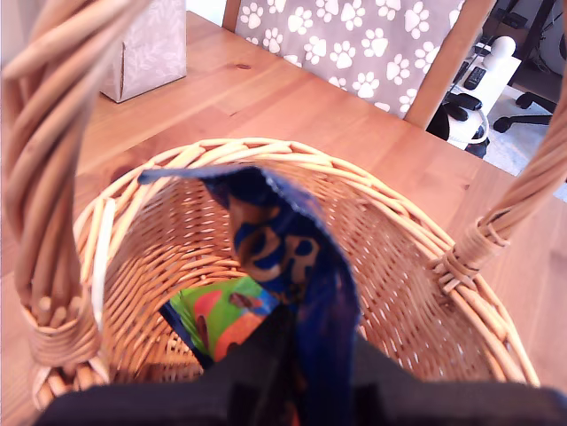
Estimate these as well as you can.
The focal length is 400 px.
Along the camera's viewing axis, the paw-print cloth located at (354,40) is 493 mm out.
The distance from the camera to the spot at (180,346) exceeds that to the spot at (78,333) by 128 mm.
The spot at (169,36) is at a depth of 416 mm.
